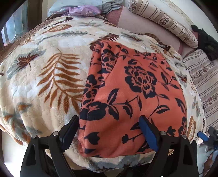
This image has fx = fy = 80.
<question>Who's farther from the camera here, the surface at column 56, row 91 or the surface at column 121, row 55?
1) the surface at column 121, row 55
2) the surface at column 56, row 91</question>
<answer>1</answer>
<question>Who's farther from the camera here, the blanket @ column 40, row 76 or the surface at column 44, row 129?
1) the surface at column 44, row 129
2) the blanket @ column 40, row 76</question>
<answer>2</answer>
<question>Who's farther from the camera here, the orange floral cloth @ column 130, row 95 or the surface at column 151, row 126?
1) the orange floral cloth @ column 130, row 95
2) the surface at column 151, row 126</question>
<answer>1</answer>
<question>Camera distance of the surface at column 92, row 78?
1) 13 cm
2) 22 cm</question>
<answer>1</answer>
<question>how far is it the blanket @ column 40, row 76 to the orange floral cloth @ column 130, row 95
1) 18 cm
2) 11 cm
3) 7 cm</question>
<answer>1</answer>
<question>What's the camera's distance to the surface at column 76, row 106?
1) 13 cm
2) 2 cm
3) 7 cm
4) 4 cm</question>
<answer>1</answer>
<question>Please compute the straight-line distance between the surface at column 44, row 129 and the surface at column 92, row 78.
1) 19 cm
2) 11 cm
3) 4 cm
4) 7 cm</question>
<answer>2</answer>
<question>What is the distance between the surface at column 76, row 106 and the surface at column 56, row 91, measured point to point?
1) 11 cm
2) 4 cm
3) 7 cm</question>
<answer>2</answer>
